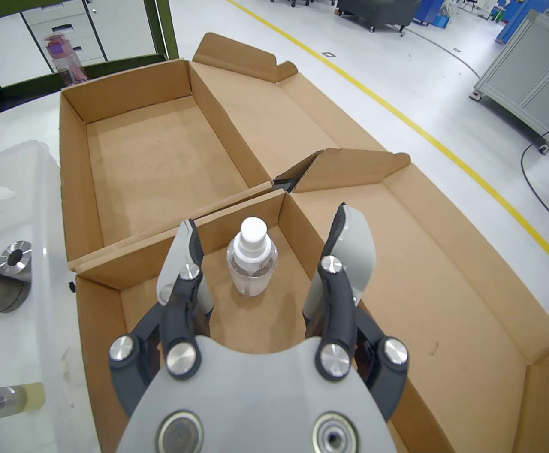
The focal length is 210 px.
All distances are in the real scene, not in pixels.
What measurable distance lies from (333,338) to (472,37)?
6.030m

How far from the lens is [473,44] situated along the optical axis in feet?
10.102

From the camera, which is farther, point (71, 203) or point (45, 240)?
point (71, 203)

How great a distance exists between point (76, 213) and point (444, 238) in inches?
18.87

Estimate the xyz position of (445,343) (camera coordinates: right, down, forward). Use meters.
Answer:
(0.168, 0.120, 0.180)

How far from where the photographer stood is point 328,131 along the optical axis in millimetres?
396

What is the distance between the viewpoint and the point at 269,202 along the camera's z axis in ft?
0.735

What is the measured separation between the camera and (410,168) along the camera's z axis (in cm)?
33.2

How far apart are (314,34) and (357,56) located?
61.7 centimetres

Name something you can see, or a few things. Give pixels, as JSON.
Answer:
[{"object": "small clear bottle", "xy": [251, 261]}]

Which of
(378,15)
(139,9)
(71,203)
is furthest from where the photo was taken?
(378,15)

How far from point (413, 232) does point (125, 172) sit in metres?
0.432

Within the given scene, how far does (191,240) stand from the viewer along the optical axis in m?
0.106

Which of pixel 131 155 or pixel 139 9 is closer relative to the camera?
pixel 131 155

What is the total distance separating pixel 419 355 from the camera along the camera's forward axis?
16.2cm

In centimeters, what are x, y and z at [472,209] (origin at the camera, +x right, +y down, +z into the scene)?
(120.1, -4.7, 113.6)

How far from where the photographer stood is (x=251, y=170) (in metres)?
0.271

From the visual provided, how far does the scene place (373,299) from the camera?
0.586 ft
